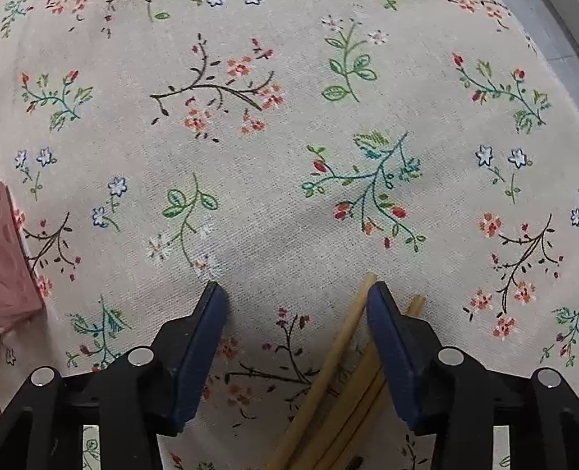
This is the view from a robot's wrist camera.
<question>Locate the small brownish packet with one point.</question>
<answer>no small brownish packet visible</answer>
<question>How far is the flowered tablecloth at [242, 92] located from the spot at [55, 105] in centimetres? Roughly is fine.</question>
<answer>10</answer>
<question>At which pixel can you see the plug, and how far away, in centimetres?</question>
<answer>plug not visible</answer>
